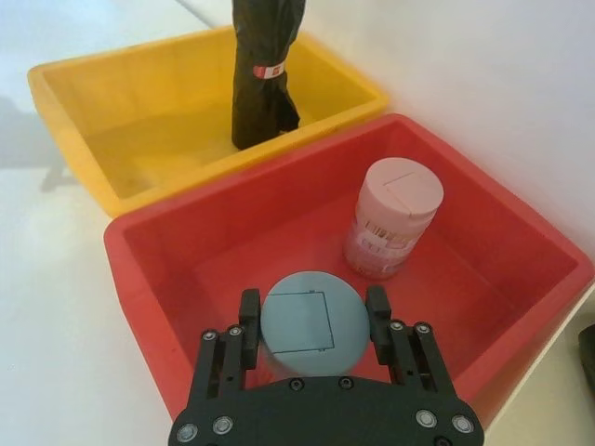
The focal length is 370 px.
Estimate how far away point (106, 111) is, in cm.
33.1
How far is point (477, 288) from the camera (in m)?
0.276
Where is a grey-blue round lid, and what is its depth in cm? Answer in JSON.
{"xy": [312, 321], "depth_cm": 16.2}
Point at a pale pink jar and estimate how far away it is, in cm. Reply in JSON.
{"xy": [392, 218], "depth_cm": 21.9}
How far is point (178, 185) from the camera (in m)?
0.222
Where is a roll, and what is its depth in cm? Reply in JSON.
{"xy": [263, 65], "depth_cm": 27.2}
